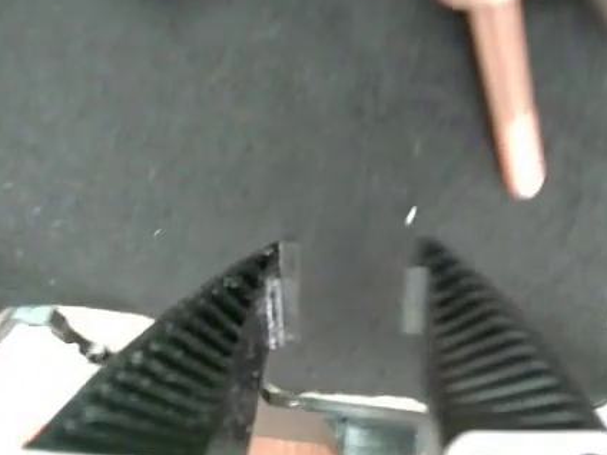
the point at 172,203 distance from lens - 181 mm.
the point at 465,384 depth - 99 mm.
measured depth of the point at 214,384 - 97 mm.
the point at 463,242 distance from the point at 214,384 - 91 mm.
